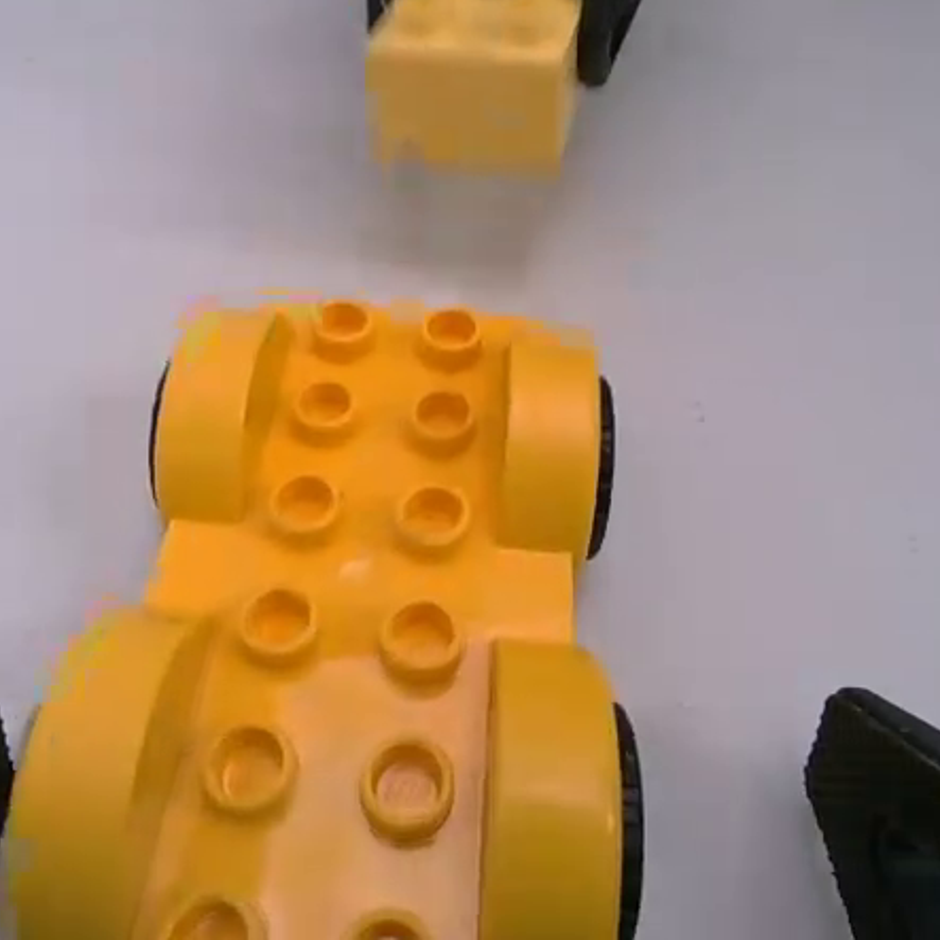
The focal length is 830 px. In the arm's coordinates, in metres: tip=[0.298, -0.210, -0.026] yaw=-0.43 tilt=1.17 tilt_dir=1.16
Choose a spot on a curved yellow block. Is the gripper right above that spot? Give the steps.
Curved yellow block: at (552, 792)
Where the gripper would land: (412, 739)
Error right in the picture ≈ 0.014 m
Error up in the picture ≈ -0.010 m
Picture right, in the arm's axes = (cos(yaw), sin(yaw)) = (cos(-0.43), sin(-0.43)) = (0.909, -0.417)
Picture up, in the arm's axes = (-sin(yaw), cos(yaw)) = (0.417, 0.909)
Move = error right * picture right + error up * picture up = 0.014 * (0.909, -0.417) + (-0.010) * (0.417, 0.909) = (0.009, -0.015) m
New position = tip + move = (0.298, -0.210) + (0.009, -0.015) = (0.307, -0.225) m
Length of the move = sqrt(0.009^2 + (-0.015)^2) = 0.017 m
Lined up (within 0.02 m)? 0.017 < 0.02, so yes
